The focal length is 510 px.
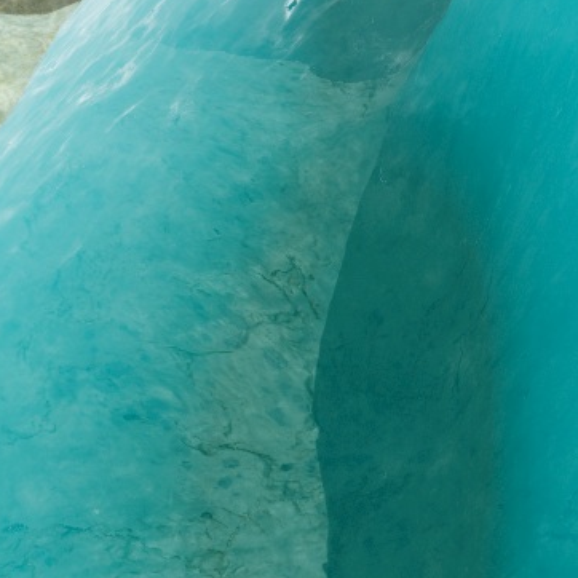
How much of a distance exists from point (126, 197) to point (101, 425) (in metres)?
4.92

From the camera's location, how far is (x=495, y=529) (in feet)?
19.8

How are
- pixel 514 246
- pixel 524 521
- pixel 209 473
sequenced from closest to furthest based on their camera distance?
pixel 524 521 < pixel 514 246 < pixel 209 473

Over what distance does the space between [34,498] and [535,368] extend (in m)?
7.62

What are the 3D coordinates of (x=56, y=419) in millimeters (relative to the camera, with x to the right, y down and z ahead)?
(-4133, 2333, 8619)

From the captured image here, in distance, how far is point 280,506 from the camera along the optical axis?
901 cm

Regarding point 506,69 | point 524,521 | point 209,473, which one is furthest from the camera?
point 209,473

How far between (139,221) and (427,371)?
6633mm

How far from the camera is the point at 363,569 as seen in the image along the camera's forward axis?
314 inches

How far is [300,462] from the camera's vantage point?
9876mm

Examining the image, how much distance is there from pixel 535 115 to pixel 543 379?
3.56 m

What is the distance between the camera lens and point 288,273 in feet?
38.2

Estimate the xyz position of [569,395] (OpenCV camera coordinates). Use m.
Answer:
(2.71, 1.07, 5.01)

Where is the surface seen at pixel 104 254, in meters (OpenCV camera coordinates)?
(-3.78, -0.63, 10.43)

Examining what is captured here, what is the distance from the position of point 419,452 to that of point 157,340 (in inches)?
212

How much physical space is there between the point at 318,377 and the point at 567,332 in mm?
6363

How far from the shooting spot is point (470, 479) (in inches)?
291

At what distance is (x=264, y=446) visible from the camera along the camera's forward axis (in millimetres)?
9885

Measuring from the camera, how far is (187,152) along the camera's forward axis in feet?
38.9

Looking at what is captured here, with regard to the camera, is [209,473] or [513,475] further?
[209,473]

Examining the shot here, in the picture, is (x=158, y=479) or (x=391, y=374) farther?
(x=391, y=374)

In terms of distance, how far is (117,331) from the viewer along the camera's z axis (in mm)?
9624
